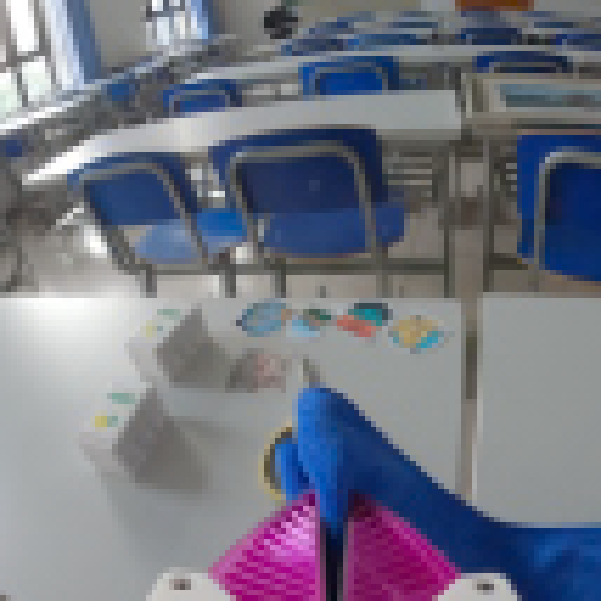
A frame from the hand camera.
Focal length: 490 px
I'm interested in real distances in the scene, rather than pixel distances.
### Length of the straight line joining pixel (306,120) and pixel (2,435)? A rough figure will do. Don't use digits.
Nine hundred eighty-five millimetres.

### Depth of pixel (367,131) from the viewer? A rough figure will do. Don't use digits.
Nine hundred thirty-four millimetres.

### In this image, which is closer: pixel (362,75) or pixel (120,165)?
Pixel (120,165).

### i need the depth for pixel (81,508)
A rough figure will do. Don't use digits.
Three hundred fifty-two millimetres.

